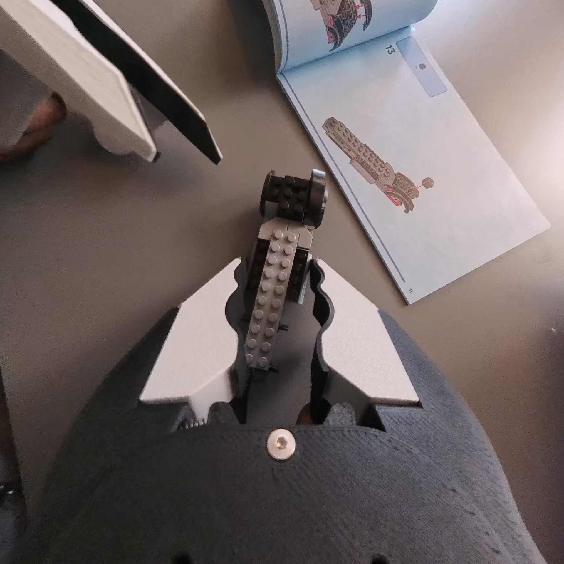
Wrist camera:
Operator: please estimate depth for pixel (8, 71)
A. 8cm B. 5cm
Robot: A
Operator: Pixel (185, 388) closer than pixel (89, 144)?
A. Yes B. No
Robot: A
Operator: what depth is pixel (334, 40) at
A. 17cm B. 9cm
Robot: A
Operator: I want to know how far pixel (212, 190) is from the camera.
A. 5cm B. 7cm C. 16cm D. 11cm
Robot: C
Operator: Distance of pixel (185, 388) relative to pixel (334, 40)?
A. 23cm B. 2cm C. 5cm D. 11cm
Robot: A
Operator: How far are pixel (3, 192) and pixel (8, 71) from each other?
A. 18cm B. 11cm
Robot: B
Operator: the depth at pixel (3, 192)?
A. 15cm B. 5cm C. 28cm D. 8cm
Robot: A
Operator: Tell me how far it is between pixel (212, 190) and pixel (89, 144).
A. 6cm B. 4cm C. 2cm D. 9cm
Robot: D
